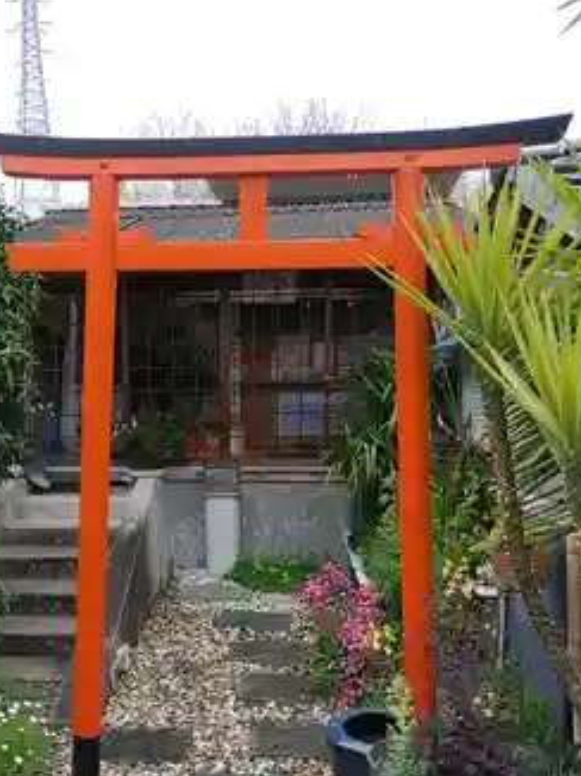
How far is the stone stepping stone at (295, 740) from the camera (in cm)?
480.1
